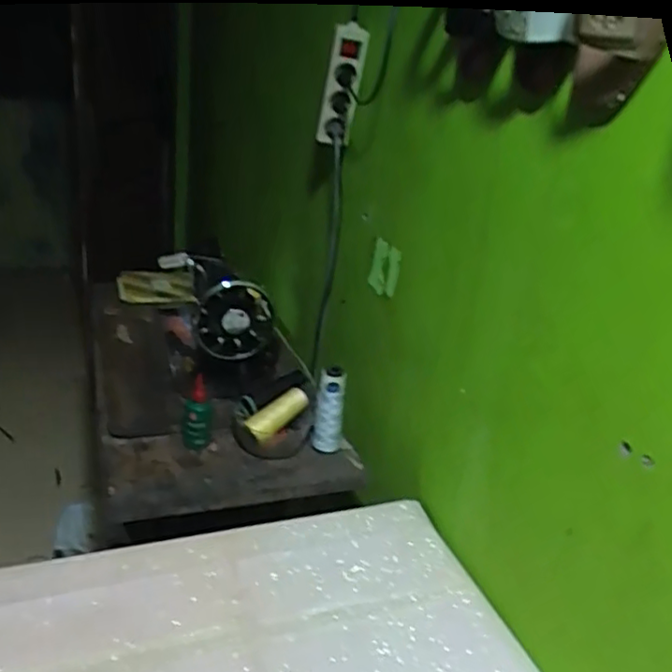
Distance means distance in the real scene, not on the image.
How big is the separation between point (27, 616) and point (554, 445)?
1.905 ft

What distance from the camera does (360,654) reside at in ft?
2.23

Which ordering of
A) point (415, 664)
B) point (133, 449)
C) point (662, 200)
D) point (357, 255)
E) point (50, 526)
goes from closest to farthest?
1. point (662, 200)
2. point (415, 664)
3. point (133, 449)
4. point (357, 255)
5. point (50, 526)

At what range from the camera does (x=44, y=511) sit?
174.4 centimetres

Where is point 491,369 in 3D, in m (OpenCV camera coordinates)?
(0.180, 0.038, 0.738)

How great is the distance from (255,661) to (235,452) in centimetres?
36.4

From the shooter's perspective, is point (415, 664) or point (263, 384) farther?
point (263, 384)

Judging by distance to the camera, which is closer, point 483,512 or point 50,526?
point 483,512

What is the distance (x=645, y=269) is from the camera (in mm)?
528

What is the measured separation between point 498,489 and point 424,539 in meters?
0.13

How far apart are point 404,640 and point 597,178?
0.52m

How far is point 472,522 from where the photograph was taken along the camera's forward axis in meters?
0.84

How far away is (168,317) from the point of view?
4.311 ft

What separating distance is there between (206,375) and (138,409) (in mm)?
139

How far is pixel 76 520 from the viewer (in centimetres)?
170.8

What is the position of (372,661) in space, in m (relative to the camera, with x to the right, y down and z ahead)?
(0.038, 0.342, 0.673)

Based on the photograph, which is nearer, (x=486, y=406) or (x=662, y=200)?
(x=662, y=200)

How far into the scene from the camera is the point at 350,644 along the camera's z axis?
27.13 inches

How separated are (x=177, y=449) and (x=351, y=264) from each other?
1.359 feet

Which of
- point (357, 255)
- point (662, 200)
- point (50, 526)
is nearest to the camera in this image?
point (662, 200)

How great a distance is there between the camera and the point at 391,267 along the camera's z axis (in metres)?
0.95

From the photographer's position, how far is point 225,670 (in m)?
0.65

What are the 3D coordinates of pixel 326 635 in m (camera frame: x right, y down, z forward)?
(-0.011, 0.327, 0.697)
